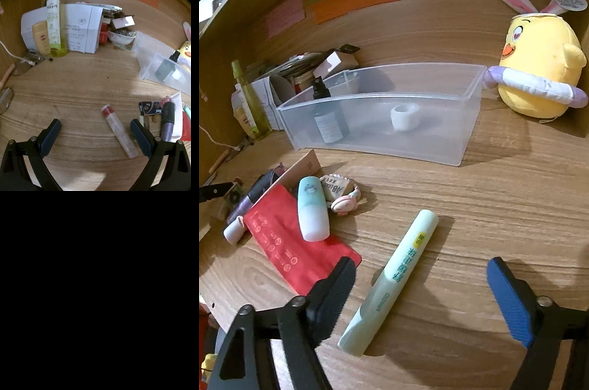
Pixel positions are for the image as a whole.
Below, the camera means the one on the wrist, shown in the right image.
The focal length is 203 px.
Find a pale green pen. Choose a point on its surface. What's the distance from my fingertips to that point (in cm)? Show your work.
Where the fingertips would meet: pixel (421, 263), depth ≈ 12.9 cm
Pale green pen: pixel (396, 276), depth ≈ 11.3 cm
Ahead = object depth − fingertip depth = 11.3 − 12.9 = -1.6 cm
Right of the fingertips ≈ -1.5 cm
Down from the fingertips ≈ 0.3 cm
Distance = √(ahead² + right² + down²) = √((-1.6)² + (-1.5)² + 0.3²) = 2.2 cm
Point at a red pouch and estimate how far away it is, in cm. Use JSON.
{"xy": [292, 243], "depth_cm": 13.4}
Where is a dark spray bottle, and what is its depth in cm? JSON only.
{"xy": [325, 115], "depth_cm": 19.3}
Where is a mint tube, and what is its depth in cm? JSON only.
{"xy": [312, 209], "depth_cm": 14.1}
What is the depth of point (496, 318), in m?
0.100
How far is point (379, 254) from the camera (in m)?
0.138
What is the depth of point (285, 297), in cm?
11.7
